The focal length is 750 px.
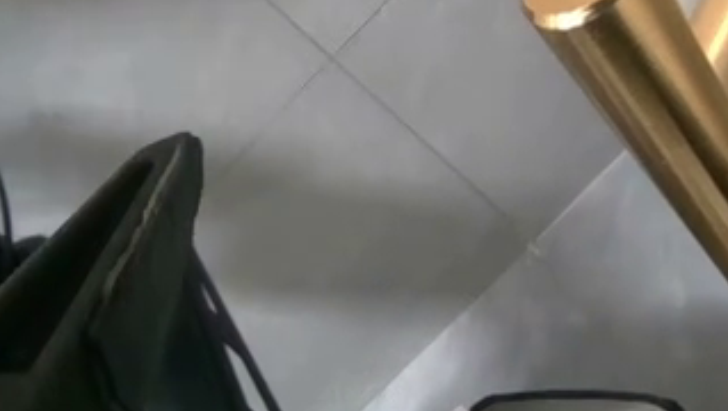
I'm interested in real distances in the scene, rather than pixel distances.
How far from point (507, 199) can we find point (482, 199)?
0.031 m

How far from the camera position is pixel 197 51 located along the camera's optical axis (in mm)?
615

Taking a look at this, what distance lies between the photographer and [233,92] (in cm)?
64.8

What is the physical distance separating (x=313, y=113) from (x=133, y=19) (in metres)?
0.173

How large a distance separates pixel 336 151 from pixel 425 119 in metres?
0.091

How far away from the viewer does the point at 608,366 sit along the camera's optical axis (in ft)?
2.549

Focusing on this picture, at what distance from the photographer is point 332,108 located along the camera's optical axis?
682mm

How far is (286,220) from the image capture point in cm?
74.9

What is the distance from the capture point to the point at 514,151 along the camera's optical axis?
772mm

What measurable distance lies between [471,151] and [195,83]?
0.923 feet

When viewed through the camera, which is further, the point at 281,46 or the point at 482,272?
the point at 482,272

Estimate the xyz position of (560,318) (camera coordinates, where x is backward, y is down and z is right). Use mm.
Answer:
(-843, 129, 225)

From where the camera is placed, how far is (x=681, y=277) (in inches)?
29.39

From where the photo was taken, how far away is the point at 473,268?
2.840 feet

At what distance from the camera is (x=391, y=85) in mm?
682

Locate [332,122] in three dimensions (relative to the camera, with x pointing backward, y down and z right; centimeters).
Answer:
(-69.1, -7.7, -2.8)

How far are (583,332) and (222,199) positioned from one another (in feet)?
1.356

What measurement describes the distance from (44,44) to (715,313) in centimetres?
64.3

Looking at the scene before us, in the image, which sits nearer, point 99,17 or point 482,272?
point 99,17

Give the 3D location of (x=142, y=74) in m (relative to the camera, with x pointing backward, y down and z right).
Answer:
(-0.618, -0.107, -0.178)
